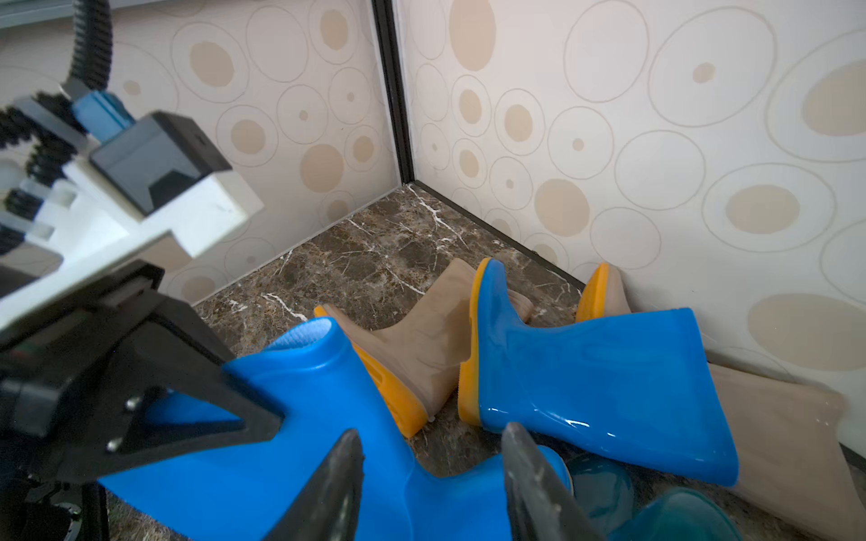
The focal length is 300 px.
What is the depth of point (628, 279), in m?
0.514
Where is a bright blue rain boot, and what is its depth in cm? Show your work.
Pixel: (605, 384)
Edges: (589, 450), (620, 315)
Apparent size = √((620 - 589)² + (450 - 315)²) = 139 px
Physical size ≈ 15.5 cm
Depth = focal length · physical size / apparent size = 300 · 15.5 / 139 = 33.5 cm
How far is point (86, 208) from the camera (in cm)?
11.2
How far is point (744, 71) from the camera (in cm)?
30.1
